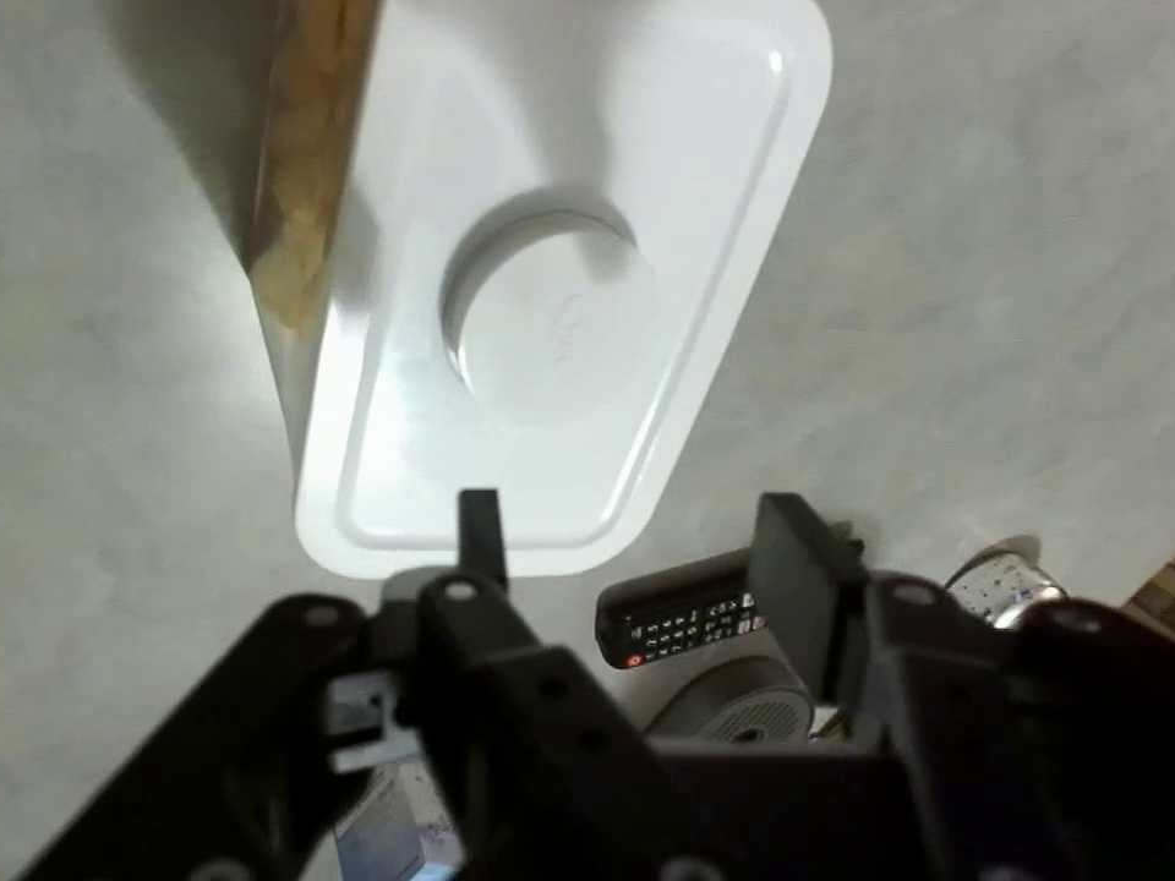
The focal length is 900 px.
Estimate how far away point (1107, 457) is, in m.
0.625
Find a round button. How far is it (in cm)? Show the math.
Position in the image: (548, 310)
Edge pixels: (452, 357), (653, 276)
Size in pixels = √((653 − 452)² + (357 − 276)²) = 217 px
Real size ≈ 5.0 cm
Depth = focal length × real size ÷ size in pixels = 900 × 5.0 ÷ 217 = 20.7 cm
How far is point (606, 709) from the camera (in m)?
0.093
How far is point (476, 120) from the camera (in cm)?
17.9
